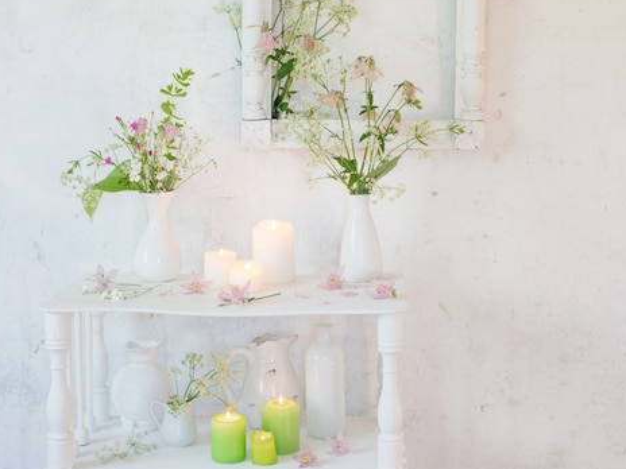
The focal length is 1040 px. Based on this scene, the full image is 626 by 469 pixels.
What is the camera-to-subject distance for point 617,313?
7.71 feet

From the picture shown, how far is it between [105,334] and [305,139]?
0.65 metres

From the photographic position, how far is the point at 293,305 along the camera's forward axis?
2027mm

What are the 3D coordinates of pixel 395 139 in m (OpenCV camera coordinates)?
(0.18, -0.21, 2.26)

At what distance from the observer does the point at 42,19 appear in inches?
90.4

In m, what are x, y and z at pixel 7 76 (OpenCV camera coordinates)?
(-0.68, -0.35, 2.31)

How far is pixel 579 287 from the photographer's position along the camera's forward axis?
7.69 ft

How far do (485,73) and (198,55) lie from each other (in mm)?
631

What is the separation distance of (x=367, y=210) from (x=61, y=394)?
2.35ft

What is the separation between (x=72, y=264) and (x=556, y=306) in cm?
110

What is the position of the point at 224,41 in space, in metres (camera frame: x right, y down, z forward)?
(-0.19, -0.43, 2.29)

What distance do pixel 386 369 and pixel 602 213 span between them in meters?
0.67

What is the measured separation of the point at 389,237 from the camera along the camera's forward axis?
2.33 meters

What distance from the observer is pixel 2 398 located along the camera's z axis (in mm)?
2392

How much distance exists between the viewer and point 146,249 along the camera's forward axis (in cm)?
217

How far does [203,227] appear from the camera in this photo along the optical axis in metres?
2.35

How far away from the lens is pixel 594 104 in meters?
2.30

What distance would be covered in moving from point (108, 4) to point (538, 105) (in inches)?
38.4
